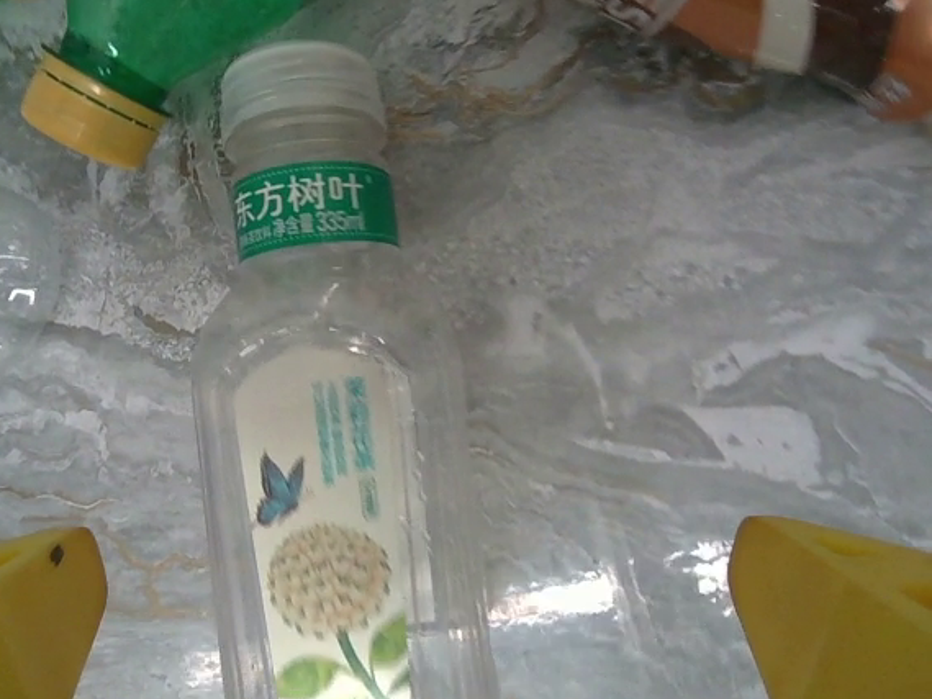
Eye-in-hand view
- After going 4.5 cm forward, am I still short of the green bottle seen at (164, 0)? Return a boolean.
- true
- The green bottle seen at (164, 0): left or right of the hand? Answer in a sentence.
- To bring the tool in line with the green bottle seen at (164, 0), nudge it left.
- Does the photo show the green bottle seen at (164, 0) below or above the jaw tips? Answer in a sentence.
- In the photo, the green bottle seen at (164, 0) is above the jaw tips.
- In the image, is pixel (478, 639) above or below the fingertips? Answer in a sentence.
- Pixel (478, 639) appears below the fingertips in the image.
